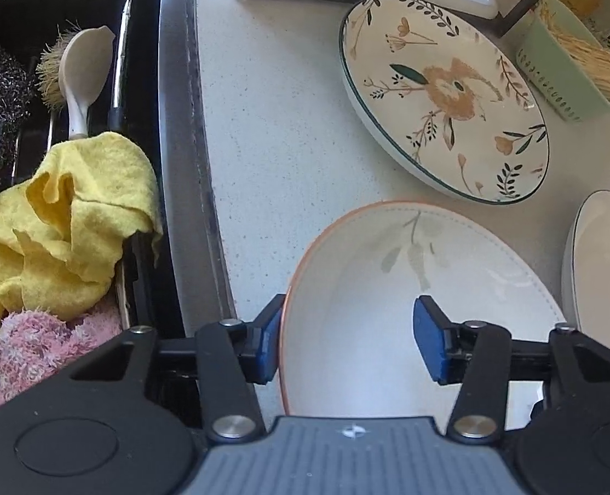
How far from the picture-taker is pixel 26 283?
0.190 metres

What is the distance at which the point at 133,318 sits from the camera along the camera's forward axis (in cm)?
19.8

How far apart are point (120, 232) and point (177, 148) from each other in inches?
2.13

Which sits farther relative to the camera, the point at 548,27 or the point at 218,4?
the point at 548,27

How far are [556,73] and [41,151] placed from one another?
443 millimetres

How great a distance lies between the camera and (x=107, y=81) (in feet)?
0.840

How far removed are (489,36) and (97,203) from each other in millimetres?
387

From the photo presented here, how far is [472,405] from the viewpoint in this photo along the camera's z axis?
66mm

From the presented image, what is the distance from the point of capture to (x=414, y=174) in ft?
0.733

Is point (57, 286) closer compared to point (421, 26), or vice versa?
point (57, 286)

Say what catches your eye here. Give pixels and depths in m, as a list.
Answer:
- black sink (176, 96): 0.211 m
- green basket (570, 74): 0.292 m
- yellow cloth (45, 222): 0.191 m

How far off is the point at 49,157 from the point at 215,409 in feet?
0.656

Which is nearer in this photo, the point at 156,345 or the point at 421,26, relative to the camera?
the point at 156,345

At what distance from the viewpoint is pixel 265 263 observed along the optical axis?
19.9 centimetres

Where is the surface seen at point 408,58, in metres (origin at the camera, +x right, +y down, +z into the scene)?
(0.075, -0.140, 0.275)

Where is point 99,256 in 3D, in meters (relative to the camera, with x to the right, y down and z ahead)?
(-0.100, 0.006, 0.182)

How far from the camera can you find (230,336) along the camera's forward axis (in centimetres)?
10.3

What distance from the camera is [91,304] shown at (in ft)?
0.666
